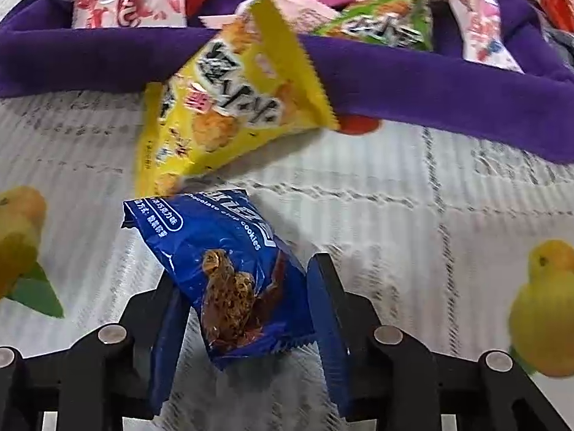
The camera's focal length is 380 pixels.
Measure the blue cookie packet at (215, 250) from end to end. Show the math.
Physical size ≈ 5.6 cm
Endpoints: (178, 194), (281, 351)
Size in the image = √((281 - 178)² + (351 - 194)²) = 188 px
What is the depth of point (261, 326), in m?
0.10
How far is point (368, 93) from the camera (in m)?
0.17
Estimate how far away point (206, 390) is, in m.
0.10
